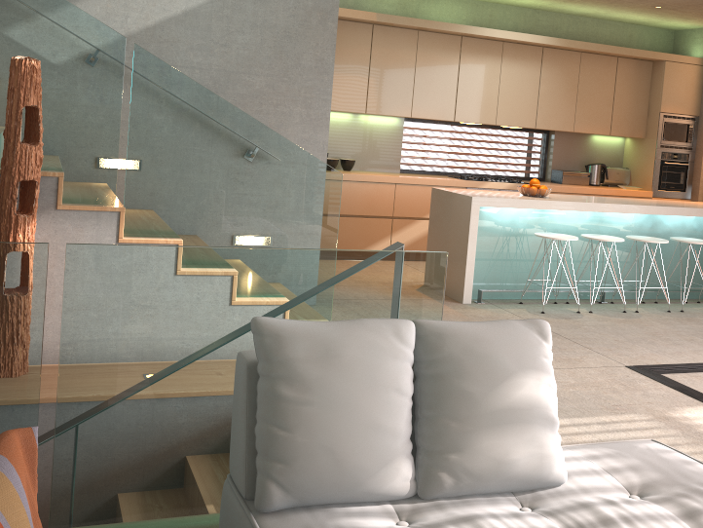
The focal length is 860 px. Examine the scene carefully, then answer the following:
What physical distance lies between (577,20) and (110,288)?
8627mm

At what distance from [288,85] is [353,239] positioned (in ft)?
9.36

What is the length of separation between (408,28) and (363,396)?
7.24 m

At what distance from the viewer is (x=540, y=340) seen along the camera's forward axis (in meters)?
2.66

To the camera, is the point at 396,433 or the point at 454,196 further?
the point at 454,196

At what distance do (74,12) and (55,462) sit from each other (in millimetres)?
2665

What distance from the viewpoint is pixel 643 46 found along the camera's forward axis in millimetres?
10476

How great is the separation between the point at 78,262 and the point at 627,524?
5.92 feet

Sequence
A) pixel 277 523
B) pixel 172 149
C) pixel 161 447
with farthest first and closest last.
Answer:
pixel 172 149 → pixel 161 447 → pixel 277 523

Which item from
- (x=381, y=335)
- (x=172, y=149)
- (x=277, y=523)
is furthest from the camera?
(x=172, y=149)

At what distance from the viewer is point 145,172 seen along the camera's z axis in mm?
4867

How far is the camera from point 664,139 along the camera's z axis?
10090 millimetres

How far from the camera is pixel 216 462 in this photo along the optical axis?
10.0 ft

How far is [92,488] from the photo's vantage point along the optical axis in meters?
2.93

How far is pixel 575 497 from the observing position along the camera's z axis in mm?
2584

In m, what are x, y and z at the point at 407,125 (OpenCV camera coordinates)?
(0.64, -1.59, 9.77)

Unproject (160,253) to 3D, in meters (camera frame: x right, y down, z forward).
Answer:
(-0.62, -0.04, 2.86)

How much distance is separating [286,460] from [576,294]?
19.3ft

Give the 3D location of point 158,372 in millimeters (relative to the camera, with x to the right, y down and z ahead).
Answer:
(-633, 352, 2928)

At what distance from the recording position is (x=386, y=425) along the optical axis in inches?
95.1

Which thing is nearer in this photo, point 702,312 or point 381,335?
point 381,335

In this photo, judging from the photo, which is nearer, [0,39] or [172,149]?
[0,39]

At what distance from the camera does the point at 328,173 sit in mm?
5223
